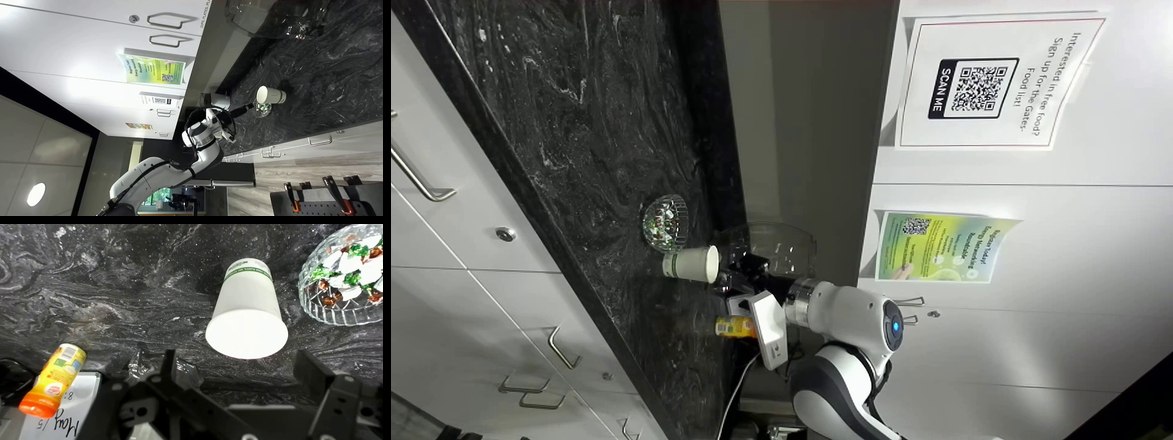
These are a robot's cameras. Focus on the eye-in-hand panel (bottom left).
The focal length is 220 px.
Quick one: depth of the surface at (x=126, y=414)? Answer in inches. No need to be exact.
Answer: About 4 inches from the camera.
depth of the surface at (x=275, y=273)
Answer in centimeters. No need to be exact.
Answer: Roughly 31 centimeters from the viewpoint.
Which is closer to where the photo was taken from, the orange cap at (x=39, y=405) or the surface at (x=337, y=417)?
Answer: That would be the surface at (x=337, y=417).
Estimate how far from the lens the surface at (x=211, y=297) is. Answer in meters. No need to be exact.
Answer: Approximately 0.36 meters.
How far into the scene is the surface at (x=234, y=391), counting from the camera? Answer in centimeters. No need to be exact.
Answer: The surface at (x=234, y=391) sits about 64 centimeters away.
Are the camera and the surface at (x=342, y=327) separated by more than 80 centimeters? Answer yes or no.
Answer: No
